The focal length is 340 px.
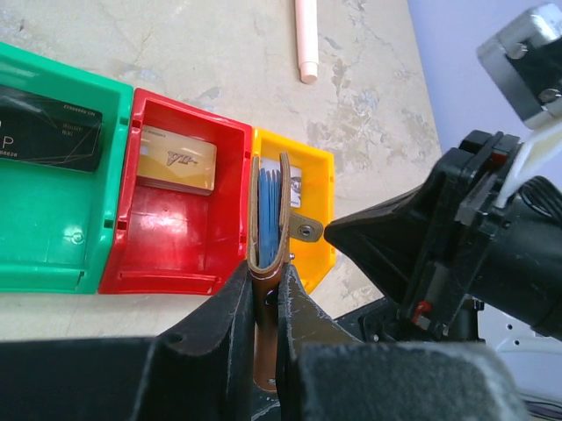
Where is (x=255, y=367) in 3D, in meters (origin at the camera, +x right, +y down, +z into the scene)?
(-0.011, 0.056, 0.123)

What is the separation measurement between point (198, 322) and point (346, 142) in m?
0.521

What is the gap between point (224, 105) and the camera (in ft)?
1.442

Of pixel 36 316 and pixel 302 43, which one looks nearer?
pixel 36 316

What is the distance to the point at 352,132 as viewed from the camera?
58.3 centimetres

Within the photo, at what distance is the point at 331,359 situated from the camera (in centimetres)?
3.3

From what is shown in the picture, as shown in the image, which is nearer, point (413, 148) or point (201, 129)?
point (201, 129)

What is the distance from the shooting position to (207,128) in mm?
350

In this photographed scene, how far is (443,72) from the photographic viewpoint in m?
0.746

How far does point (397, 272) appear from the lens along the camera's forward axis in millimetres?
209

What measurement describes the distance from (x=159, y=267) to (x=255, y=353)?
0.873 feet

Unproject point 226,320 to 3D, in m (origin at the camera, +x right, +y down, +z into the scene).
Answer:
(-0.015, 0.027, 0.084)

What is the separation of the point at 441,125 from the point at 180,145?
0.621 meters

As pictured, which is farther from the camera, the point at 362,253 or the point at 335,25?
the point at 335,25

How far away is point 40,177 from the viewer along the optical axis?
305mm

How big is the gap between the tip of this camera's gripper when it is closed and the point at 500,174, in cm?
11.2

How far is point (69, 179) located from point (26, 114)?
6.3cm

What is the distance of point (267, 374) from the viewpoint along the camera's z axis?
0.121 metres

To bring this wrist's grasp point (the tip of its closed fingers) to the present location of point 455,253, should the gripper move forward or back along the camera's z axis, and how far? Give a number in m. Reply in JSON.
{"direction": "forward", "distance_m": 0.022}

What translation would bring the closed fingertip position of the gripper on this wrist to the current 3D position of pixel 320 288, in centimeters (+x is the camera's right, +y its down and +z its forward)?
(5.6, 8.4, 34.0)

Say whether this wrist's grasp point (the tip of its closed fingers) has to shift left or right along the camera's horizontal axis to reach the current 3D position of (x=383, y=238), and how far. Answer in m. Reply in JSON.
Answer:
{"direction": "right", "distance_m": 0.068}

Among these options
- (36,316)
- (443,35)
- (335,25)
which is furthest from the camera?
(443,35)

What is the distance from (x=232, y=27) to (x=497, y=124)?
546 millimetres

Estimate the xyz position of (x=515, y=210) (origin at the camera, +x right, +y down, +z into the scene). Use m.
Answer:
(0.109, -0.002, 0.160)

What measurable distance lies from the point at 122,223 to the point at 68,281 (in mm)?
68

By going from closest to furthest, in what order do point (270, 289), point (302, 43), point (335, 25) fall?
point (270, 289)
point (302, 43)
point (335, 25)

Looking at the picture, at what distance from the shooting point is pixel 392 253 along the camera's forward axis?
211 millimetres
